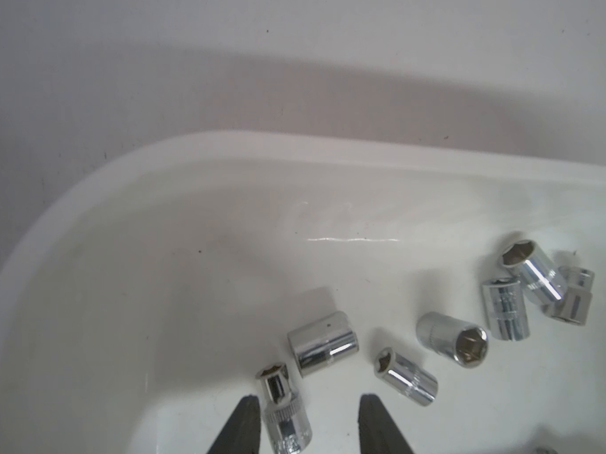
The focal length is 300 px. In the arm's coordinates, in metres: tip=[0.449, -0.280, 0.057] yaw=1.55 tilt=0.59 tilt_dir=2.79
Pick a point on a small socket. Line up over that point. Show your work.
Small socket: at (284, 414)
Spot straight below the gripper: (272, 363)
Gap right in the image ≈ 0.004 m
Gap up in the image ≈ -0.020 m
Image right, in the arm's axes = (cos(yaw), sin(yaw)) = (cos(1.55), sin(1.55)) = (0.021, 1.000)
Image up, in the arm's axes = (-sin(yaw), cos(yaw)) = (-1.000, 0.021)
Move = gap right * image right + gap up * image up = 0.004 * (0.021, 1.000) + (-0.020) * (-1.000, 0.021) = (0.020, 0.004) m
New position = tip + move = (0.449, -0.280) + (0.020, 0.004) = (0.469, -0.276) m
Distance to move = sqrt(0.020^2 + 0.004^2) = 0.02040 m
Lined up already (within 0.02 m)? 0.02040 >= 0.02, so no
